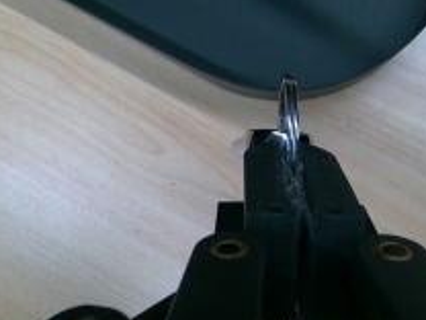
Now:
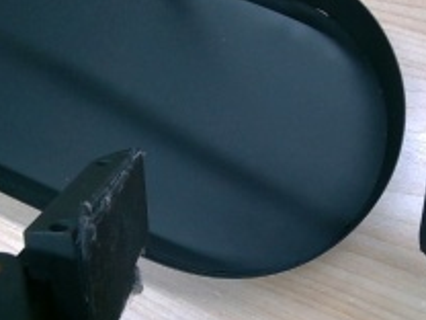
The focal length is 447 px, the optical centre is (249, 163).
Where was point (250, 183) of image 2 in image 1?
[297, 9]
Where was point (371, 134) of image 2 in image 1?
out of view
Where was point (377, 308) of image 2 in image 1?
[409, 139]
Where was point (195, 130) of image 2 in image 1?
out of view
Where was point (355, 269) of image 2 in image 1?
[392, 101]
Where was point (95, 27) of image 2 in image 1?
out of view
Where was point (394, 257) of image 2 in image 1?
out of view
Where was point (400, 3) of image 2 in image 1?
out of view
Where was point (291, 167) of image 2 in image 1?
out of view
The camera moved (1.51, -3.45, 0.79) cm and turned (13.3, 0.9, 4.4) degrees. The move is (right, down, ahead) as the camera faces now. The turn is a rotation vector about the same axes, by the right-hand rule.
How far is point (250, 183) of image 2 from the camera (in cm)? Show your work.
In image 1: (297, 9)
Lens distortion: small
With the camera's turn undone = (297, 9) rotated by (-13.3, -0.9, -4.4) degrees = (280, 116)
Parallax in y = 116 - 183 = -67 px
Pixels from centre = 116 - 163 = -47 px
Depth = (focal length * move down - pixels from centre * move ahead) / parallax = (447 * (-3.45) - (-47) * 0.79) / (-67) = (-1542.15 - (-37.13)) / (-67) = -1505.02 / (-67) = 22.5 cm
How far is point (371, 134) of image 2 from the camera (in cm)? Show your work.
In image 1: out of view, so can't triangulate
Depth ~ 22.0 cm
